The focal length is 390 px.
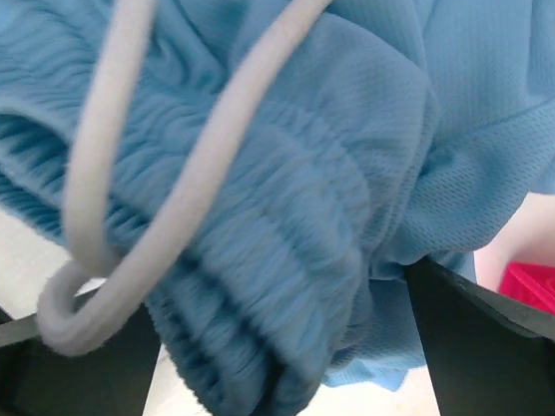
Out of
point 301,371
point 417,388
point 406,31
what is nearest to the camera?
point 301,371

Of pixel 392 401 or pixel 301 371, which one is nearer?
pixel 301 371

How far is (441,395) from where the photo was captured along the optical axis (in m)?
0.113

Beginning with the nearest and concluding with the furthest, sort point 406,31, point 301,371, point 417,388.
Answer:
point 301,371 → point 406,31 → point 417,388

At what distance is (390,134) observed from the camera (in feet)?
0.309

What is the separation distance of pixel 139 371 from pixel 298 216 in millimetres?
74

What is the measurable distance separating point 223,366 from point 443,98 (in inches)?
3.80

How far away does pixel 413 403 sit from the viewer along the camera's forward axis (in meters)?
0.213

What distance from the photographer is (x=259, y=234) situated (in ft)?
0.264

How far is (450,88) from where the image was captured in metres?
0.115

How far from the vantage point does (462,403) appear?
9.9cm

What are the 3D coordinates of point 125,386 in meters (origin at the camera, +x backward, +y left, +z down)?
(-0.107, 0.042, 0.049)

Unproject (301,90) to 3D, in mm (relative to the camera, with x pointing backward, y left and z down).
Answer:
(-93, -6, -28)

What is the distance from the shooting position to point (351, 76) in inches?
3.71

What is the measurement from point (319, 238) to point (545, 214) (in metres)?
0.150

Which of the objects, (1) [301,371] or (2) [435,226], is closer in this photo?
(1) [301,371]

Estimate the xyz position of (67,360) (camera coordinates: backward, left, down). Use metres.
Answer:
(-0.081, 0.043, 0.032)

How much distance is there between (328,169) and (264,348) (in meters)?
0.041

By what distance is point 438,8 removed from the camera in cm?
11.6

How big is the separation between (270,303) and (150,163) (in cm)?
3.6

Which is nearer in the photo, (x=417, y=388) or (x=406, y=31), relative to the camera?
(x=406, y=31)

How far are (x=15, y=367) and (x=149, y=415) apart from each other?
19.1 cm

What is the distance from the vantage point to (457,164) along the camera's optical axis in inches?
4.45
